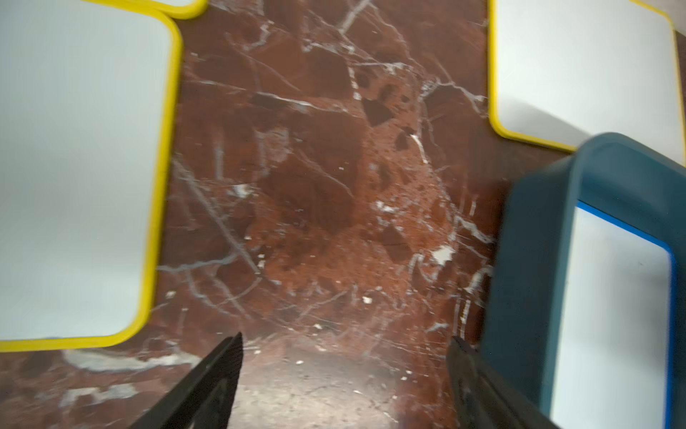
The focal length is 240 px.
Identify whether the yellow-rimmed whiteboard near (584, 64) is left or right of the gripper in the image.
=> right
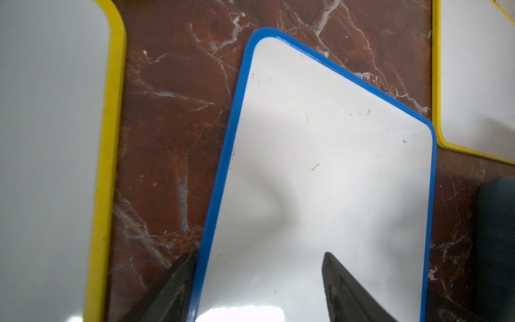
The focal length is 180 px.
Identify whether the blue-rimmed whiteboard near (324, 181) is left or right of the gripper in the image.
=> right
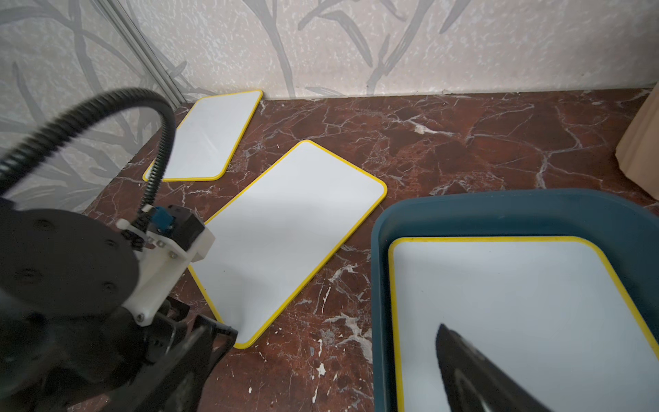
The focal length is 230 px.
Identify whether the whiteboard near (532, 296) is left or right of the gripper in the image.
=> right
